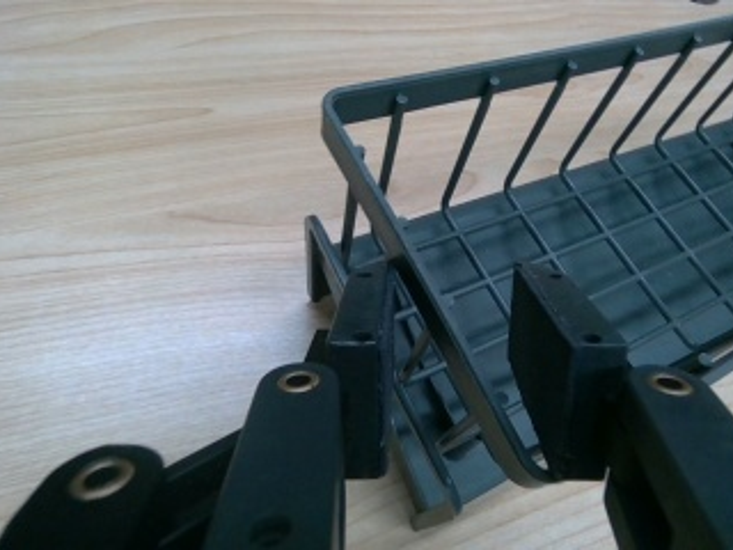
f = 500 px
Question: Guess how far the surface at (193, 35) is from the lens.
Answer: Relative to the camera, the surface at (193, 35) sits at a depth of 26.8 centimeters.

Question: From the camera's point of view, is the surface at (372, 287) or the surface at (79, 285) farther away?
Answer: Between the surface at (372, 287) and the surface at (79, 285), the one that lies farther from the camera is the surface at (79, 285).

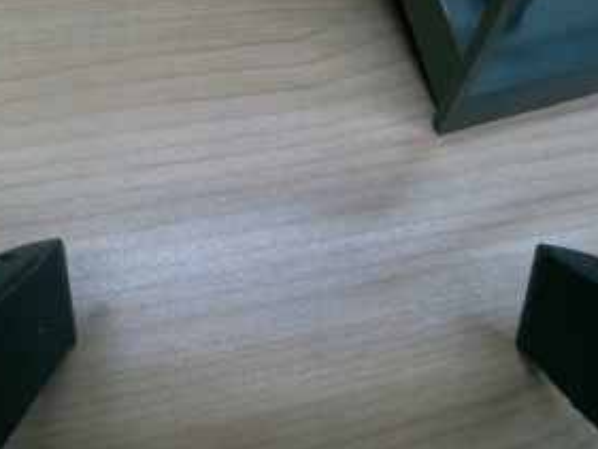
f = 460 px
Question: Guess how far the surface at (356, 384) is from the lens.
Answer: Relative to the camera, the surface at (356, 384) sits at a depth of 10.0 centimeters.

